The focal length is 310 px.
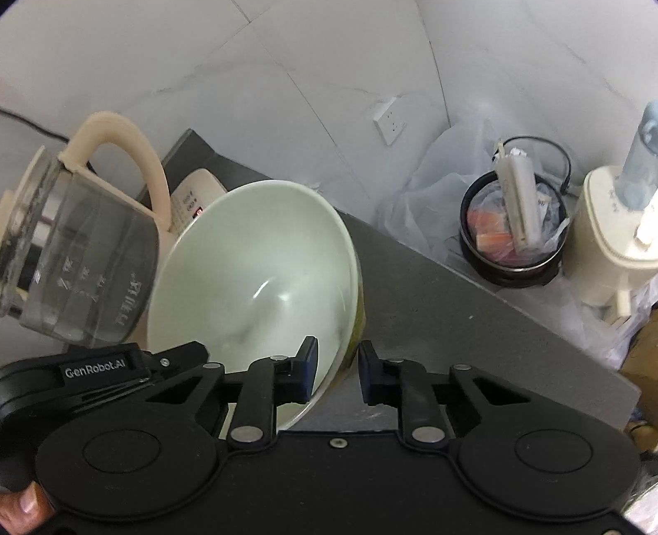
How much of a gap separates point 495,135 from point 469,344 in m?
0.68

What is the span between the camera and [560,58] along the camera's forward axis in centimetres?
35.4

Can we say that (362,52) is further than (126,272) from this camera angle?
Yes

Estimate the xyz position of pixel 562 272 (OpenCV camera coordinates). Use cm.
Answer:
(48.9, 0.8, 50.7)

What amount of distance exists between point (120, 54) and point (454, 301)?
0.42m

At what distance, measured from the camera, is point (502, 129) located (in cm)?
65.2

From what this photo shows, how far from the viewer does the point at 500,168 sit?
0.51 metres

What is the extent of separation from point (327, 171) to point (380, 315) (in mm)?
430

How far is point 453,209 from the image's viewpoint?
63.3cm

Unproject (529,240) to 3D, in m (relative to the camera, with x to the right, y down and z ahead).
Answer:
(0.351, -0.049, 0.456)

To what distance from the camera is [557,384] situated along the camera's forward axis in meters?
0.13

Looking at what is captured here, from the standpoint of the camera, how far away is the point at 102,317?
20.1cm

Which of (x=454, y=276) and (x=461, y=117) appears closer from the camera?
(x=454, y=276)

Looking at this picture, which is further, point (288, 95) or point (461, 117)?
point (461, 117)

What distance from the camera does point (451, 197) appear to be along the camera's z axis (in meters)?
0.64

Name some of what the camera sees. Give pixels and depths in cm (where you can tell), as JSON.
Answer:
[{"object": "cream appliance", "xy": [611, 246]}, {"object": "black bin", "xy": [512, 242], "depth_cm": 49.5}]

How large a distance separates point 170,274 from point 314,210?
0.12m

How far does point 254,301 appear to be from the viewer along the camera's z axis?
0.645ft
